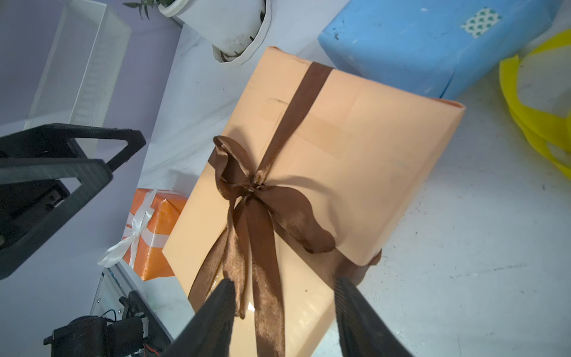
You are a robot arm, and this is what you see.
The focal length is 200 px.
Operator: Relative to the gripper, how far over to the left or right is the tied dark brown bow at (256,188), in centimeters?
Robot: 2.1 centimeters to the left
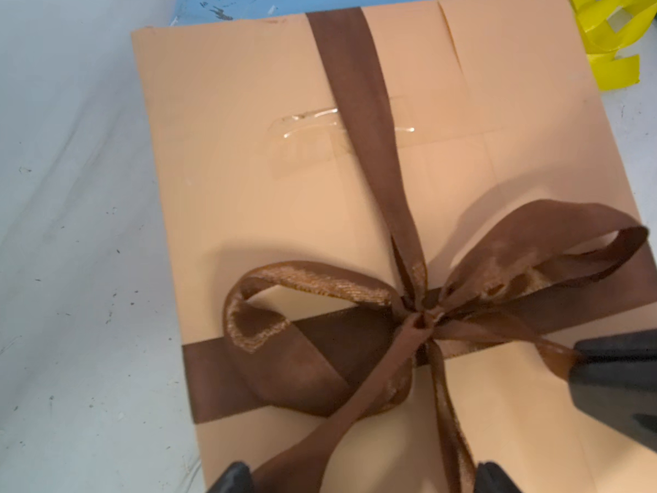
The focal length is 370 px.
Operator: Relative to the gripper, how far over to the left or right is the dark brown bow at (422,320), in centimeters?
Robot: 1.6 centimeters to the right
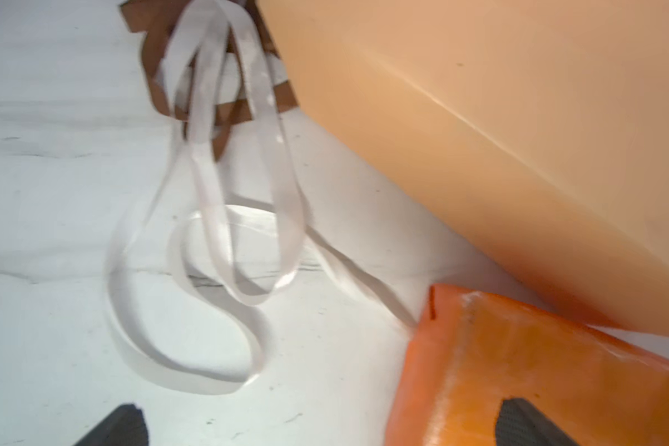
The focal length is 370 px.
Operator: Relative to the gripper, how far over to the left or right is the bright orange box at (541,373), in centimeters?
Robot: 10.1 centimeters to the right
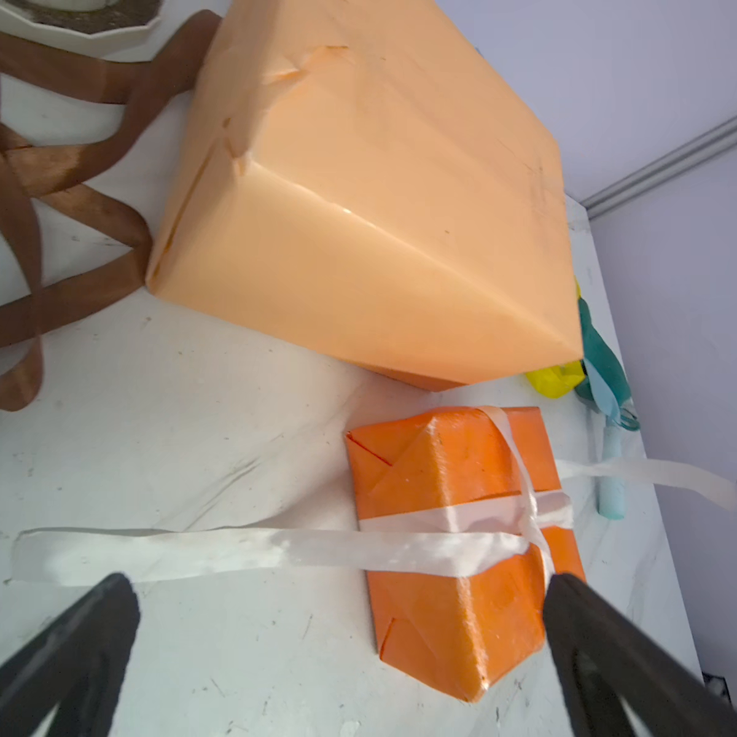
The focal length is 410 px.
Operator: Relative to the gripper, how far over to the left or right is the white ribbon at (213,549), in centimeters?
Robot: 7.2 centimeters to the left
